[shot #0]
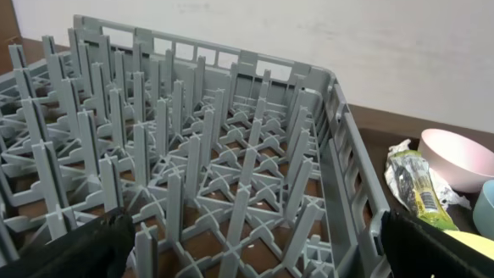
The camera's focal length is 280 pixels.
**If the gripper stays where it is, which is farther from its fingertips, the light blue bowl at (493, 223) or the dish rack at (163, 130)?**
light blue bowl

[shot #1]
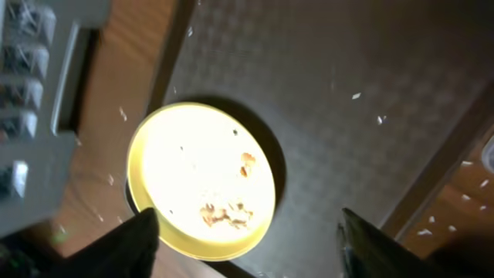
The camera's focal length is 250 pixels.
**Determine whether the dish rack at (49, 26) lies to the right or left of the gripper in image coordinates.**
left

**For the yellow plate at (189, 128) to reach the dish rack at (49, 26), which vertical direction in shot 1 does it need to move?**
up

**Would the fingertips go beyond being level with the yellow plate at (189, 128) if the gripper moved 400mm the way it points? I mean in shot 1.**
Yes.

